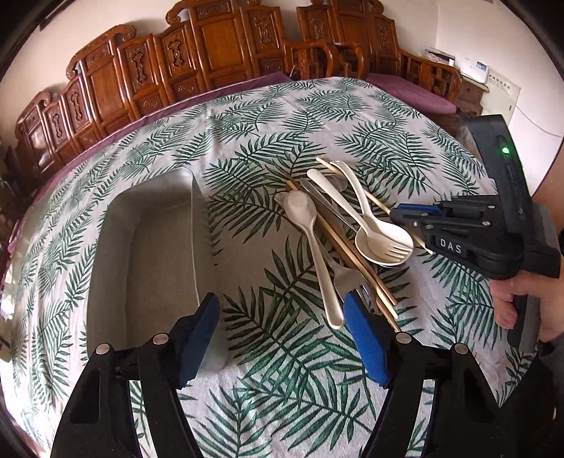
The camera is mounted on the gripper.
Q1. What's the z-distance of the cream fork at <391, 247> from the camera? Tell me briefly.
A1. It's about 0.186 m away.

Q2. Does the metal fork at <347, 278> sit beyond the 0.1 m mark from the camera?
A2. Yes.

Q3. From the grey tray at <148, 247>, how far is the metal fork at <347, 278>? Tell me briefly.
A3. Just about 0.220 m.

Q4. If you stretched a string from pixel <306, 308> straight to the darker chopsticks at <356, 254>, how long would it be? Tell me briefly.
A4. About 0.066 m, straight-line.

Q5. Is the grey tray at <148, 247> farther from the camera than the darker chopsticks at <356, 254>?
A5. Yes.

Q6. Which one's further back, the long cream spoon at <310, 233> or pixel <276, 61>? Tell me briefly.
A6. Looks like pixel <276, 61>.

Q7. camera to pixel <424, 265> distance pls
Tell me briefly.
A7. Around 0.185 m.

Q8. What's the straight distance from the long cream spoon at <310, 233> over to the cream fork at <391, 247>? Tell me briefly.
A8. approx 0.079 m

